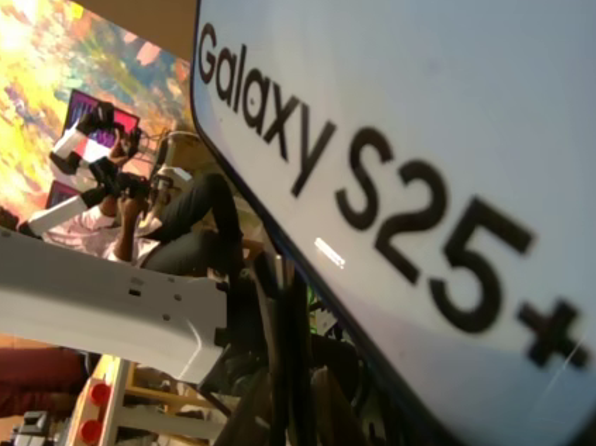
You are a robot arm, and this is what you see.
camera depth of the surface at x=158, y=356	12.2 in
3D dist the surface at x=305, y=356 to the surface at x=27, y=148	110.3 in
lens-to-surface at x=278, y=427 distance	2.8 in
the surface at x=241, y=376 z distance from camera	12.7 in
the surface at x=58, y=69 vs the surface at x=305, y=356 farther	the surface at x=58, y=69
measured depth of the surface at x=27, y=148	95.9 in
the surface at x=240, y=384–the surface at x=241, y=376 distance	0.3 in
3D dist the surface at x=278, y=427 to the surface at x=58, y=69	101.7 in
